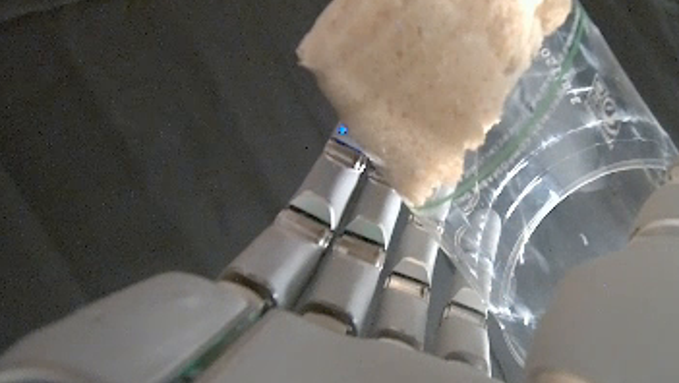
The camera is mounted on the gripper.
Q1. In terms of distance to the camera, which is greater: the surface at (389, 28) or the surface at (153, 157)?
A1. The surface at (153, 157), by depth.

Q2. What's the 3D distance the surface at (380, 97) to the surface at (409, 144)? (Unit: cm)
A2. Straight line: 1.2 cm.

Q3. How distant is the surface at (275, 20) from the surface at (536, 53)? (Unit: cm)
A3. About 54.9 cm apart.

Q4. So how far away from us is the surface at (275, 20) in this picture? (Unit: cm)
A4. The surface at (275, 20) sits about 60.2 cm away.

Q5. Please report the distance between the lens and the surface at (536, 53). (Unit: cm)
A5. Maybe 9.2 cm.

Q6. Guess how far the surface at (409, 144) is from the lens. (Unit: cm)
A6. 10.4 cm or so.

